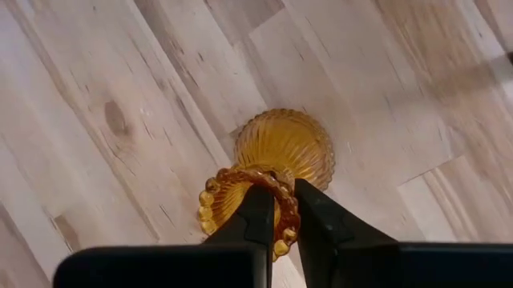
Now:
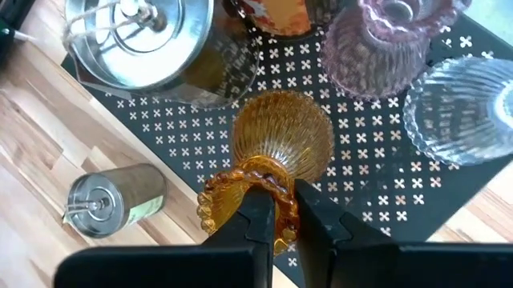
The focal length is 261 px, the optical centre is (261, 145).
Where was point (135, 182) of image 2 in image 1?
out of view
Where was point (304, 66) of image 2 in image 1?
out of view
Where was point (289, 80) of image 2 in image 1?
out of view
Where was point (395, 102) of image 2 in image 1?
out of view
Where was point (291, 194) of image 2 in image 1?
on the gripper
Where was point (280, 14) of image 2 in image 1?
out of view
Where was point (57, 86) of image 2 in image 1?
out of view
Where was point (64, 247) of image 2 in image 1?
out of view
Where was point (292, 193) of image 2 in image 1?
on the gripper
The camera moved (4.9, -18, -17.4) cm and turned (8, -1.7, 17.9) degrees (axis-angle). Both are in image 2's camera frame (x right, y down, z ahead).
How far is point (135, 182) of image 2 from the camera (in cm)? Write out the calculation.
Same point in image 1: out of view, so can't triangulate
Depth by eye ≈ 31.1 cm
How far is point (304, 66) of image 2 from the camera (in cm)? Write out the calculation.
Same point in image 1: out of view, so can't triangulate
Depth by eye ≈ 18.6 cm
